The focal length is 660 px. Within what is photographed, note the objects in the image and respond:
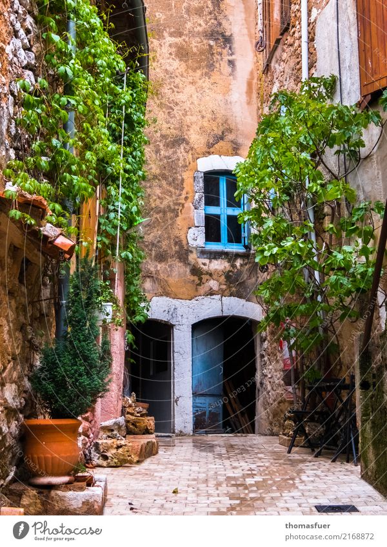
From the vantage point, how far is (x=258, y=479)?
5.71m

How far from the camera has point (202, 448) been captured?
8.52 m

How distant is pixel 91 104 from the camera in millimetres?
5418

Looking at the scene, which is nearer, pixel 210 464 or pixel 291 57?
pixel 210 464

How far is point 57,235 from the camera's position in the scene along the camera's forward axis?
4.14 metres

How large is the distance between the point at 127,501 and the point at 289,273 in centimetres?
334

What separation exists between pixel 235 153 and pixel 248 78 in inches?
60.1

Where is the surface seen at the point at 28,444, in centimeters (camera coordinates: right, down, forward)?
(-103, 107, 409)

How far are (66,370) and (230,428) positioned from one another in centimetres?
787

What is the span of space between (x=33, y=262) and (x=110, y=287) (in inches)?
131

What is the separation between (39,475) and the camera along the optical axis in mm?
4062

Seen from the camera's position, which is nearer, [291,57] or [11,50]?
[11,50]

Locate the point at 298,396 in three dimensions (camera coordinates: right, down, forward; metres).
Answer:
(1.43, 1.68, 8.97)

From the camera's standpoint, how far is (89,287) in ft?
15.5

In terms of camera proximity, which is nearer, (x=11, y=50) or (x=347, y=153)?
(x=11, y=50)

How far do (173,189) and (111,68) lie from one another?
522 cm

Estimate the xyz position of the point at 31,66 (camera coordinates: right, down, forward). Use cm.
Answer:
(-113, -146, 461)

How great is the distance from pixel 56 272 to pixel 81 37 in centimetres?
193

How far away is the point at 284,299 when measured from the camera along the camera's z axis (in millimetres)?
8758

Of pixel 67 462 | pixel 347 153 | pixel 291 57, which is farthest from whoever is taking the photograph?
pixel 291 57

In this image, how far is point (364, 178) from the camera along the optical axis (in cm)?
669

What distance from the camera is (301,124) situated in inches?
293

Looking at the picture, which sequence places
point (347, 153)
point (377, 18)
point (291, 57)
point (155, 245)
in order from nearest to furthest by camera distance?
point (377, 18), point (347, 153), point (291, 57), point (155, 245)
